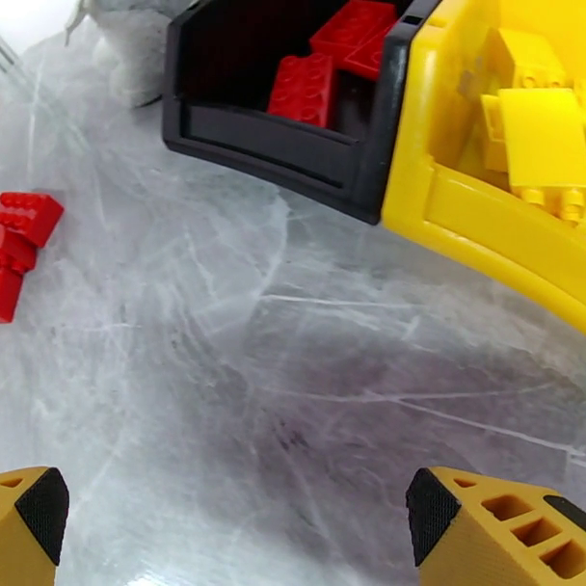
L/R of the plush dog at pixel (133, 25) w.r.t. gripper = left
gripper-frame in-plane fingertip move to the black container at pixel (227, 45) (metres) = left 0.005, up 0.117
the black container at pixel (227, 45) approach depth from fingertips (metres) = 0.165
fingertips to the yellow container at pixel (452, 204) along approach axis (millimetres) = 57
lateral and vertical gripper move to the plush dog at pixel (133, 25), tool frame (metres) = left 0.068, up 0.144
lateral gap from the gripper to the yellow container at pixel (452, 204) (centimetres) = right 6.8
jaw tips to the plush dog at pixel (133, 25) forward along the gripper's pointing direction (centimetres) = 21.5
